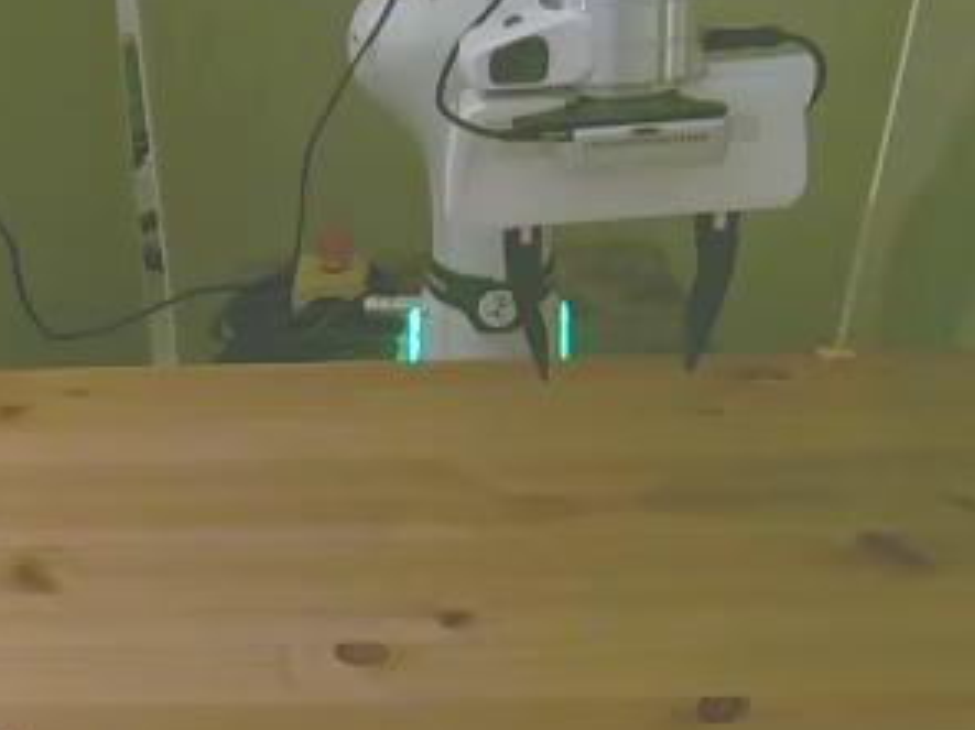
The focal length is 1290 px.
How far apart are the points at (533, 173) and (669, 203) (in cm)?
7.6
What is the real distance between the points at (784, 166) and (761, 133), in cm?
2.2
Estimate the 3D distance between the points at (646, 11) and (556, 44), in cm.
4.5
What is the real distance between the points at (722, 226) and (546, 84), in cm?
13.6
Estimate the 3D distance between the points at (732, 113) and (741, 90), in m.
0.013
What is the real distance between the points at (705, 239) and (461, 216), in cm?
13.8
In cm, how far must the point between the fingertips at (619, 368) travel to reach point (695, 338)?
4.7
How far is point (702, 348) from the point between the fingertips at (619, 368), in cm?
4.9
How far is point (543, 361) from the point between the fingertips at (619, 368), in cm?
4.9
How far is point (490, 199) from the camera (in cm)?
70.8
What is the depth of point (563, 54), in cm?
65.3
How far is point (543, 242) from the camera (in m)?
0.725
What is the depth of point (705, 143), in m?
0.688
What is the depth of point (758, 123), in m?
0.685
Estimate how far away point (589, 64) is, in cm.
65.1
